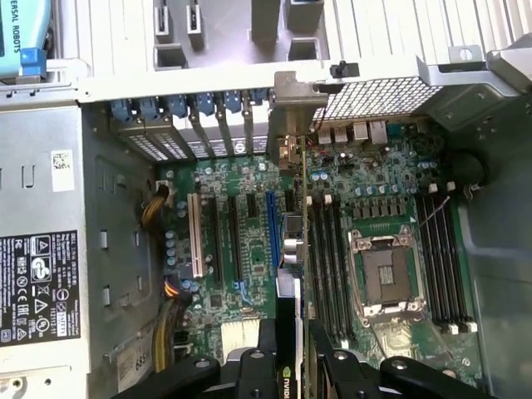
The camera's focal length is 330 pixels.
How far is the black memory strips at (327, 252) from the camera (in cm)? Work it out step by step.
Actual size ≈ 14.5 cm
Edges: (323, 198), (335, 339)
Size in the image = sqrt((335 - 323)^2 + (339 - 198)^2) = 142 px
Distance from the camera = focal length * actual size / size in the image = 330 * 14.5 / 142 = 33.7 cm
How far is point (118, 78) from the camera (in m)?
0.206
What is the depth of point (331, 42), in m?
0.405
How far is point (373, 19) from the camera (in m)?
0.411
